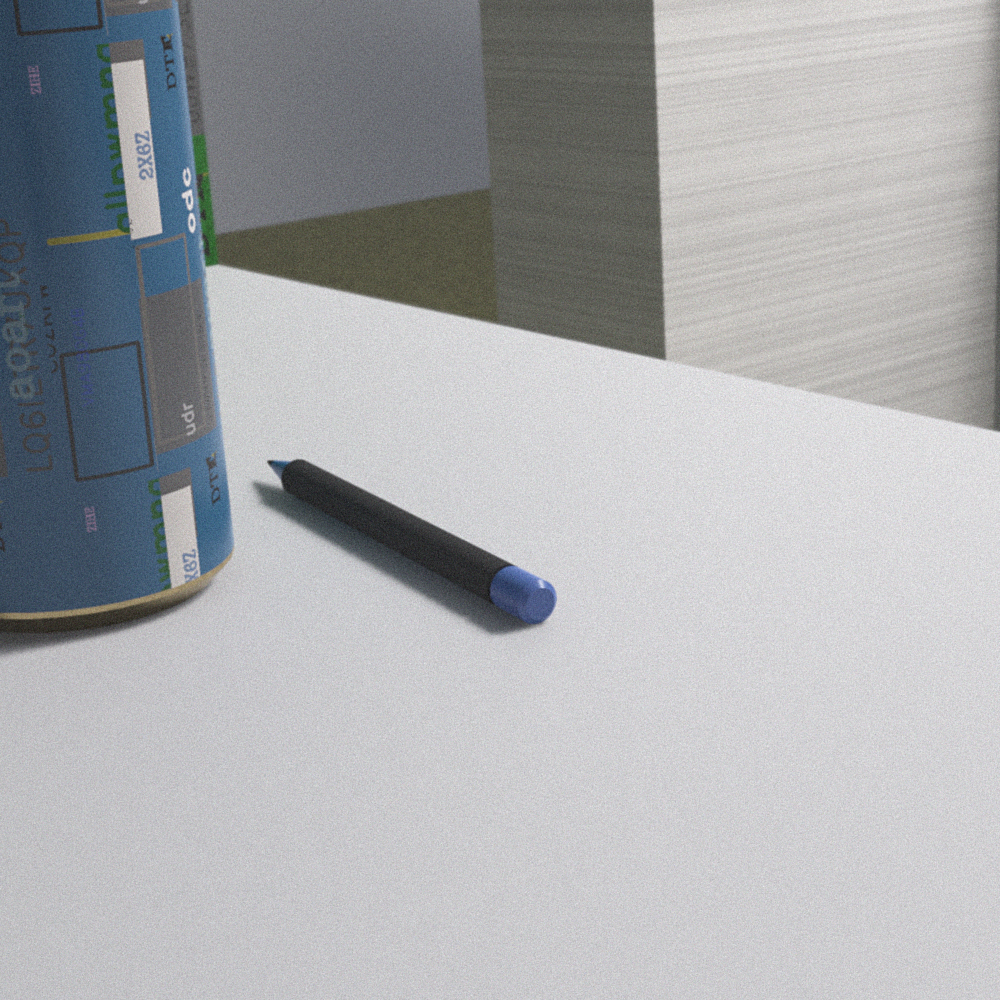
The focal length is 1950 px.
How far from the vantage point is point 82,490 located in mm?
302

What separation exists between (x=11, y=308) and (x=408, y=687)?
83mm

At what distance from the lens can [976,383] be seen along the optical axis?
1388 millimetres

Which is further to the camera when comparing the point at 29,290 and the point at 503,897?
the point at 29,290

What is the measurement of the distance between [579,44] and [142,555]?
937mm

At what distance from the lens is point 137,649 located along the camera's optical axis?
302mm

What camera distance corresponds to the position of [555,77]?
1.220 m

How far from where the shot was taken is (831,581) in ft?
1.028

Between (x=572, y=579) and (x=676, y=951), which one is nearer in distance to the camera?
(x=676, y=951)

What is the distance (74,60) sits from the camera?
0.285 meters

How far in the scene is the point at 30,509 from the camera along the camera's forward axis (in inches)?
11.86

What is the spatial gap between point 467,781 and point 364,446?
0.166 metres

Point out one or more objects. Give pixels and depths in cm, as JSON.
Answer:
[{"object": "pen", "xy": [420, 541], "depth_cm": 32.7}]

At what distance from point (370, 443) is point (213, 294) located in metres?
0.187

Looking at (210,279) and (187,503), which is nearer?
(187,503)

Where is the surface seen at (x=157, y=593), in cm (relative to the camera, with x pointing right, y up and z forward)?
(-5.5, -1.5, 31.2)

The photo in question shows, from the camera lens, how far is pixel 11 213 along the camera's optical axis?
288 mm

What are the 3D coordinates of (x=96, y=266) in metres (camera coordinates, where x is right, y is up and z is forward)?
(-0.061, 0.035, 0.294)
